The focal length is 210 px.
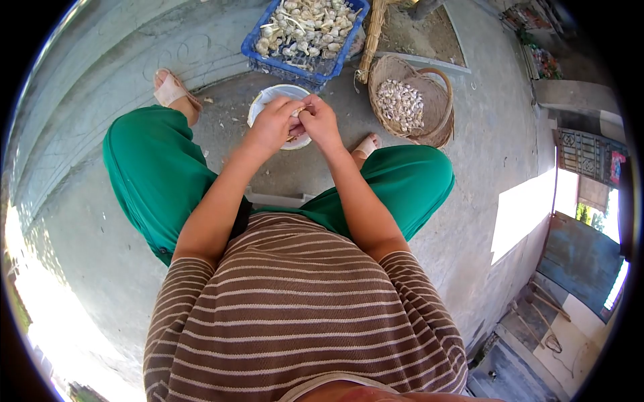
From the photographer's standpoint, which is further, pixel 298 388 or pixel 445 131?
pixel 445 131

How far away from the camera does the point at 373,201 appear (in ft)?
1.25

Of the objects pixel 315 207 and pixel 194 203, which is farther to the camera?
pixel 315 207

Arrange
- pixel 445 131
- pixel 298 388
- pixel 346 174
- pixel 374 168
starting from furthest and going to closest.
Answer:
pixel 445 131, pixel 374 168, pixel 346 174, pixel 298 388

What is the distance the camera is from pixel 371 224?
0.37 meters

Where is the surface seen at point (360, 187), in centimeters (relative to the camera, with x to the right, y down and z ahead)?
(7.9, -4.0, 37.7)

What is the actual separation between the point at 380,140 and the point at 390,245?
597 millimetres

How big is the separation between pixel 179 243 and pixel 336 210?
1.074 ft

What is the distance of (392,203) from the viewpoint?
41.7 cm

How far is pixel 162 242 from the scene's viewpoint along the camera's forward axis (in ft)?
0.97

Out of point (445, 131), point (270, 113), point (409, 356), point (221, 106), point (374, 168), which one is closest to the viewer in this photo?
point (409, 356)

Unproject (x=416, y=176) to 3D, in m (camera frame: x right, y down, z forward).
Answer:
(0.203, -0.067, 0.388)

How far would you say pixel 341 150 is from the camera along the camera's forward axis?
36.4cm

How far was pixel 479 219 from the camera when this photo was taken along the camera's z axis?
3.886ft

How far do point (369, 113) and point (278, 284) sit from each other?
81.2 centimetres

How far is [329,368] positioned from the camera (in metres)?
0.16

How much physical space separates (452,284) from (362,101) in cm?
155.1

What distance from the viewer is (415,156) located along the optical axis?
39.3 centimetres

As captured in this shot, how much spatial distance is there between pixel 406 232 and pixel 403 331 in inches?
10.82

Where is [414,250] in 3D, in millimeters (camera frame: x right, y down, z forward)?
(540, 227, 1054)

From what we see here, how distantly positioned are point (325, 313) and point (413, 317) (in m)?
0.11

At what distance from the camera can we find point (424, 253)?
108.9cm
